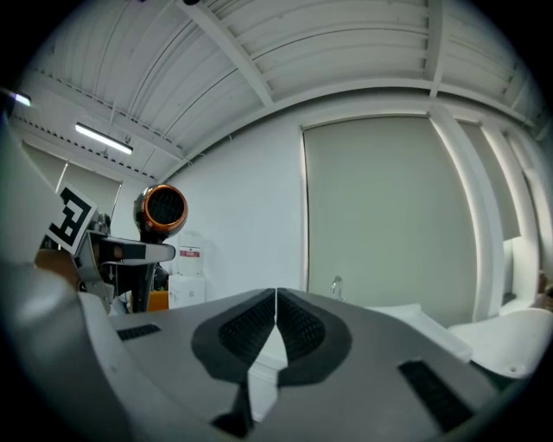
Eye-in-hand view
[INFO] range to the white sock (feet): Not in frame
[INFO] hair dryer (x, y): (162, 209)
[INFO] spatial distance the spot at (181, 127) to the spot at (207, 169) (feet): 2.6
[INFO] lens-to-spot at (217, 187) distance (feet): 4.7
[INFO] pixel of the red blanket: Red blanket not found
